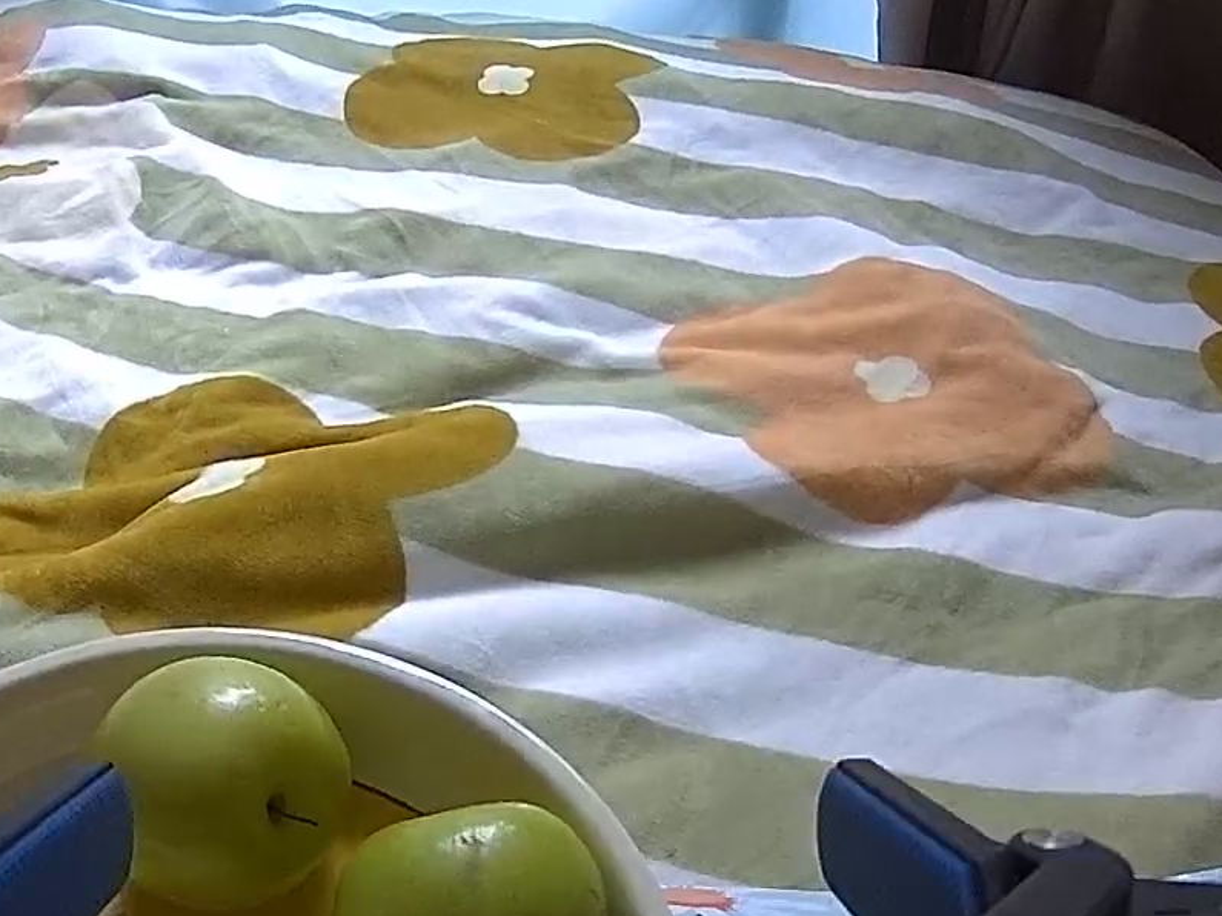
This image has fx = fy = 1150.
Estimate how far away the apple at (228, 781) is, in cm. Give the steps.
Physical size: about 5.2 cm
Endpoints: (196, 657), (261, 902)
Apparent size = sqrt((261 - 196)^2 + (902 - 657)^2) = 253 px
Distance from the camera = focal length * physical size / apparent size = 1150 * 5.2 / 253 = 23.6 cm
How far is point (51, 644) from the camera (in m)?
0.515
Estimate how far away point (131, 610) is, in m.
0.544
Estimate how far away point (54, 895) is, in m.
0.106
